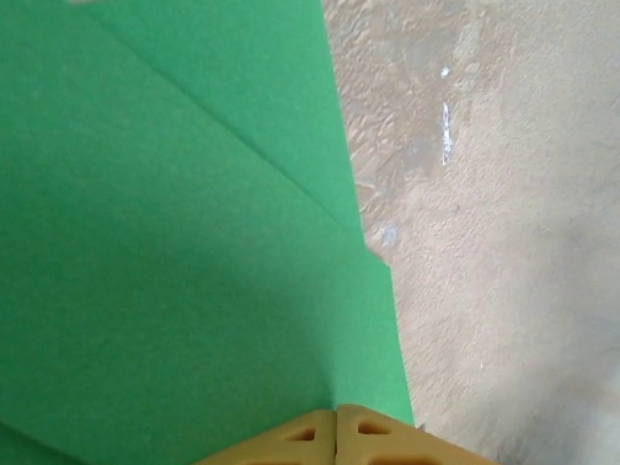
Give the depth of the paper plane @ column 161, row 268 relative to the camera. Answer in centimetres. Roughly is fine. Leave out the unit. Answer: 6
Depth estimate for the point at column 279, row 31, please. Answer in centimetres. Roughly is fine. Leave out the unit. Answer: 7
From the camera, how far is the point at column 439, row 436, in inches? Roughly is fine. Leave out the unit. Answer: 5
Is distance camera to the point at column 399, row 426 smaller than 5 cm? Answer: No.
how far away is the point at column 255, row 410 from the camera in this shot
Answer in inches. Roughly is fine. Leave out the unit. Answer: 3
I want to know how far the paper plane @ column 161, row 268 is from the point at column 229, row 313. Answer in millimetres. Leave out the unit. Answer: 13
